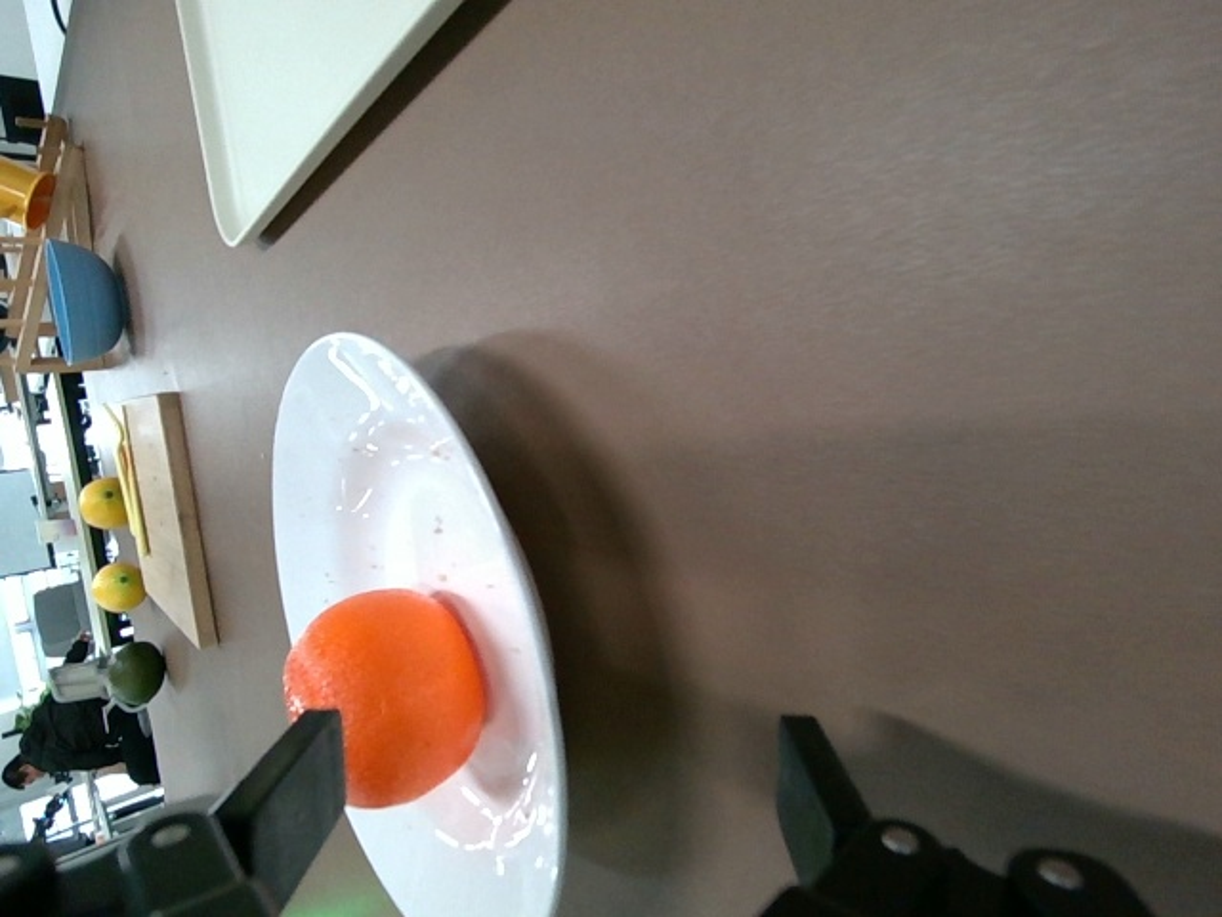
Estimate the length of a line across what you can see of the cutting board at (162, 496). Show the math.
True size ≈ 24.0 cm
Opposite edges: (147, 398), (183, 632)
Apparent size = sqrt((183 - 147)^2 + (632 - 398)^2) = 237 px
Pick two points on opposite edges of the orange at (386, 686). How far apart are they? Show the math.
True size ≈ 7.0 cm
Opposite edges: (332, 607), (448, 776)
Apparent size = sqrt((448 - 332)^2 + (776 - 607)^2) = 205 px
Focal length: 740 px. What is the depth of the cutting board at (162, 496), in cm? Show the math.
Depth = focal length * true size / apparent size = 740 * 24.0 / 237 = 74.9 cm
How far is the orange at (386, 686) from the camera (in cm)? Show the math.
Depth = focal length * true size / apparent size = 740 * 7.0 / 205 = 25.3 cm
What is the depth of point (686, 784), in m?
0.200
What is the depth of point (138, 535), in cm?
86.6
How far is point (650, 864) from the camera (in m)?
0.218
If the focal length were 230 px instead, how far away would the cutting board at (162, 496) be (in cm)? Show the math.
Depth = focal length * true size / apparent size = 230 * 24.0 / 237 = 23.3 cm
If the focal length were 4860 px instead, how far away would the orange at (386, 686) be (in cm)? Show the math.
Depth = focal length * true size / apparent size = 4860 * 7.0 / 205 = 166.0 cm
